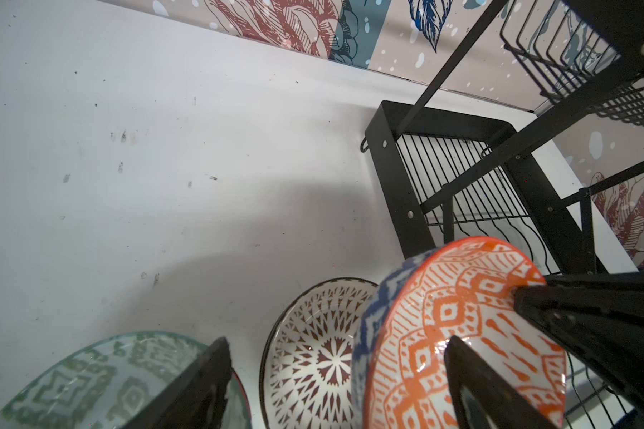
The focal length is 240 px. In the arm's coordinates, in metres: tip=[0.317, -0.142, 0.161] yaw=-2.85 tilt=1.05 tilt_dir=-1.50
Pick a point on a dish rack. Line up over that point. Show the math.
Dish rack: pixel (463, 179)
Going straight down, the gripper lands at: (287, 355)
Gap right in the image ≈ 0.124 m
Gap up in the image ≈ 0.122 m
Image right, in the arm's axes = (cos(yaw), sin(yaw)) = (cos(-2.85), sin(-2.85)) = (-0.958, -0.287)
Image up, in the arm's axes = (-sin(yaw), cos(yaw)) = (0.287, -0.958)
Move = gap right * image right + gap up * image up = 0.124 * (-0.958, -0.287) + 0.122 * (0.287, -0.958) = (-0.084, -0.152) m
Goal = tip + move = (0.317, -0.142) + (-0.084, -0.152) = (0.233, -0.294) m
Length of the move = sqrt((-0.084)^2 + (-0.152)^2) = 0.174 m
Lined up to begin with (within 0.02 m)? 0.174 >= 0.02, so no
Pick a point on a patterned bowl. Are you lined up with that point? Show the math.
Patterned bowl: pixel (98, 388)
Going straight down, the gripper lands at: (287, 355)
Gap right in the image ≈ -0.102 m
Gap up in the image ≈ -0.015 m
Image right, in the arm's axes = (cos(yaw), sin(yaw)) = (cos(-2.85), sin(-2.85)) = (-0.958, -0.287)
Image up, in the arm's axes = (-sin(yaw), cos(yaw)) = (0.287, -0.958)
Move = gap right * image right + gap up * image up = -0.102 * (-0.958, -0.287) + (-0.015) * (0.287, -0.958) = (0.093, 0.044) m
Goal = tip + move = (0.317, -0.142) + (0.093, 0.044) = (0.410, -0.098) m
Length of the move = sqrt(0.093^2 + 0.044^2) = 0.103 m
Lined up (within 0.02 m)? 0.103 >= 0.02, so no
